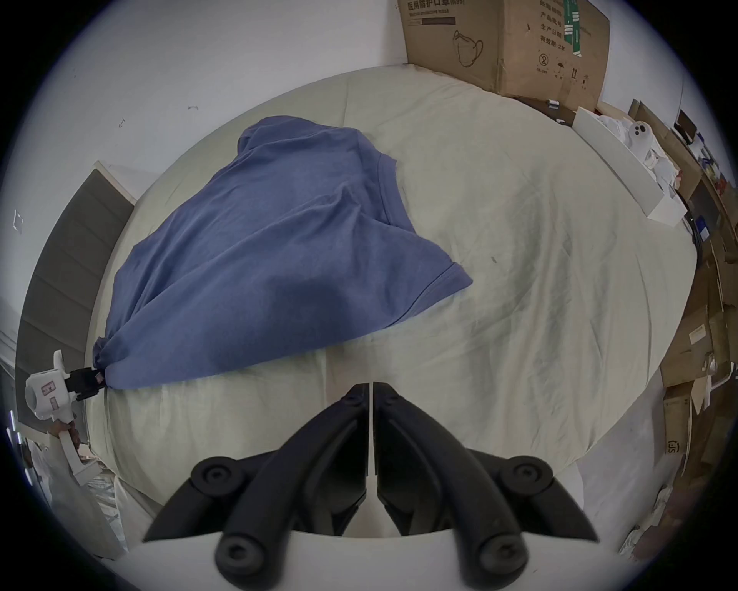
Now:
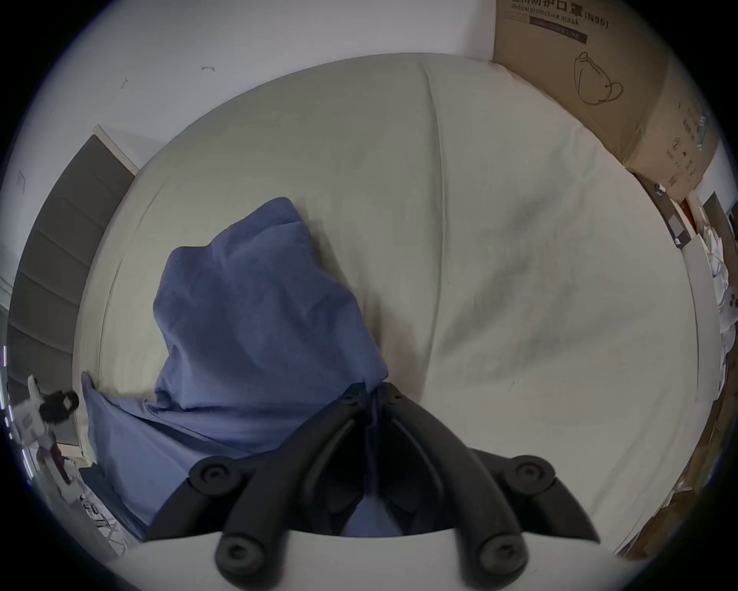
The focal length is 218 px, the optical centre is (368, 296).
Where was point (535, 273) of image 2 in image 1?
[388, 136]
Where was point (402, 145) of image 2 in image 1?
[327, 120]
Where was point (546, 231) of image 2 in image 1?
[398, 125]
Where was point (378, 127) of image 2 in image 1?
[316, 118]
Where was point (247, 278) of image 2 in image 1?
[258, 175]
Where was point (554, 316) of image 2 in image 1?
[400, 144]
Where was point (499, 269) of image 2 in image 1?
[368, 139]
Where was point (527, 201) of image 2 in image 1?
[389, 119]
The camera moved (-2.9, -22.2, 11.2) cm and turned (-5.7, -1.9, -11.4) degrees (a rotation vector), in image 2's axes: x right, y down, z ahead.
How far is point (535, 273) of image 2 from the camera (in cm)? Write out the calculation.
In image 1: (388, 136)
Lens distortion: too large to triangulate
Depth by eye ~ 11.7 cm
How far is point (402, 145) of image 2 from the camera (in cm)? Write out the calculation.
In image 1: (327, 120)
Lens distortion: too large to triangulate
Depth by eye ~ 17.2 cm
